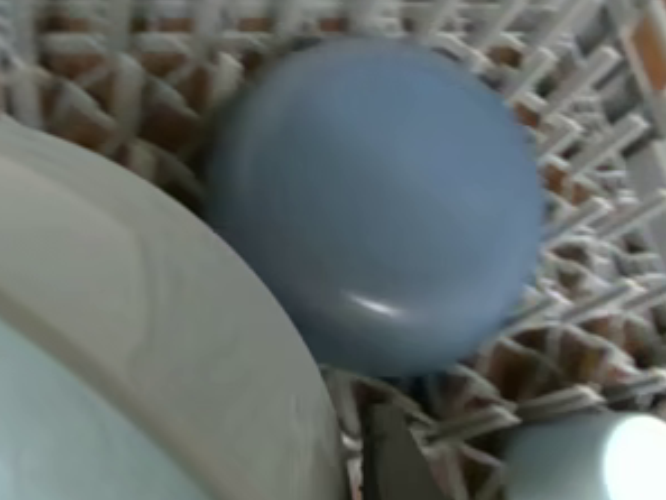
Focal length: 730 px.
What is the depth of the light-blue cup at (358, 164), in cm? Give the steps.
Actual size ≈ 18.6 cm
Endpoints: (279, 65), (493, 334)
Apparent size = √((493 - 279)² + (334 - 65)²) = 344 px
Distance from the camera = focal length × actual size / apparent size = 730 × 18.6 / 344 = 39.5 cm
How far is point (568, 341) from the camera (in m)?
0.477
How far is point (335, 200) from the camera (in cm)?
36.6
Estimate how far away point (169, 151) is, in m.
0.450
